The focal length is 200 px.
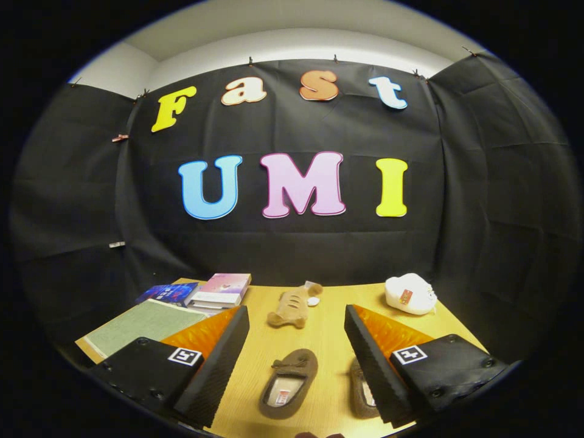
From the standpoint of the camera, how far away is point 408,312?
479mm

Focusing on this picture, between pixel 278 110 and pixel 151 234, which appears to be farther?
pixel 151 234

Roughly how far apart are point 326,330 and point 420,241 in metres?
0.698

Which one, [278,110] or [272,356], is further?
[278,110]

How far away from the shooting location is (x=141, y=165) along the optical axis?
866 mm

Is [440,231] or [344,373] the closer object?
[344,373]

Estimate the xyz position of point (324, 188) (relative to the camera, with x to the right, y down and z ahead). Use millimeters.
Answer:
(138, -152, 837)

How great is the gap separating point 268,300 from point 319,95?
3.563 feet

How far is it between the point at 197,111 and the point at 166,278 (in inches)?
42.33

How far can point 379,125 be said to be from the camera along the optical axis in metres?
0.800

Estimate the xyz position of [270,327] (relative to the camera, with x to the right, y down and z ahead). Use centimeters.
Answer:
(-6.8, 36.9, 51.0)

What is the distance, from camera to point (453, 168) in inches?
29.21

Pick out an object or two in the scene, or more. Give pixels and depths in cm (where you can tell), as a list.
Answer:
- tan plush toy (292,307): 53.5 cm
- green mat (146,325)
- dark blue book (168,294): 60.1 cm
- wooden desk (325,340): 42.8 cm

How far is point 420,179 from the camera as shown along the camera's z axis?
81.7 centimetres

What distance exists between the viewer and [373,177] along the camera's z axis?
0.827m

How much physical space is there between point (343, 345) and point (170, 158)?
1.150 meters

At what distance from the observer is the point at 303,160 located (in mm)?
830

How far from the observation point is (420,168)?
81.1 centimetres
